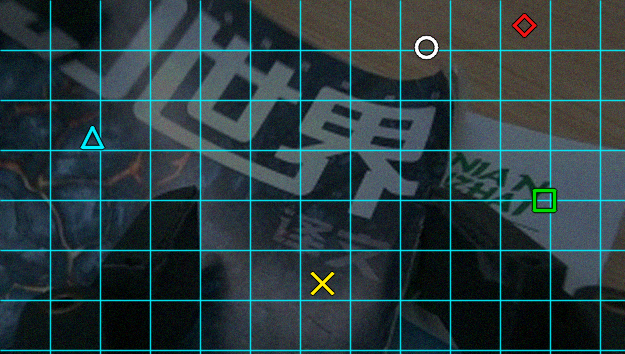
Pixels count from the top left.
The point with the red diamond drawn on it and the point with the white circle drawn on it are five centimetres apart.
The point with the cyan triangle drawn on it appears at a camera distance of twelve centimetres.
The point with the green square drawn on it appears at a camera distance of twelve centimetres.
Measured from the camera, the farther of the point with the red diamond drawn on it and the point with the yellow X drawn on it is the point with the red diamond drawn on it.
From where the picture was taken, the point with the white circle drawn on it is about twenty centimetres away.
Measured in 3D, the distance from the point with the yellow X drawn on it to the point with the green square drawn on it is seven centimetres.
